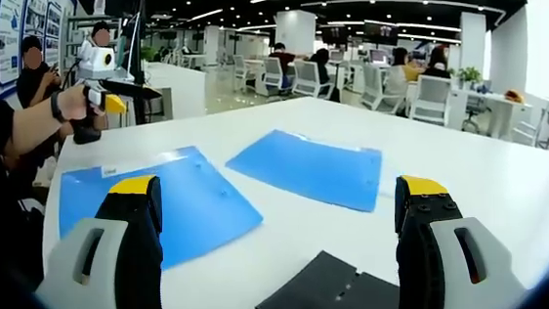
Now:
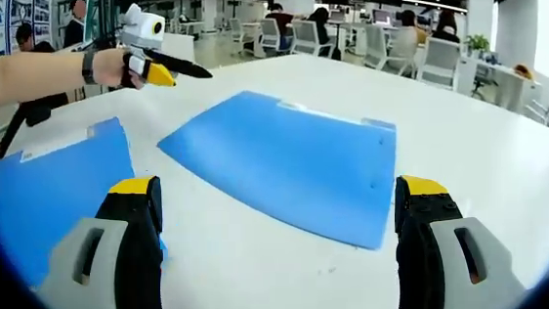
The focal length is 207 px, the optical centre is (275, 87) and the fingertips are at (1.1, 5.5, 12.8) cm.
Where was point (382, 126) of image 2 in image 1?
[374, 152]
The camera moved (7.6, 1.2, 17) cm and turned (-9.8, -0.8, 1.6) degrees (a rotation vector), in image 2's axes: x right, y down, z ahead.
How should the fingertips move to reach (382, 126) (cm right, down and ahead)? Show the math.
In image 1: (374, 152)
Lens distortion: too large to triangulate
Depth ~ 32.0 cm
Right of the camera ~ 18.6 cm
Down from the camera ~ 6.7 cm
Offset = (right, down, depth) - fingertips = (18.6, 6.7, 32.0) - (1.1, 5.5, 12.8) = (17.5, 1.2, 19.2) cm
If I closed now, would that point be between the fingertips? no
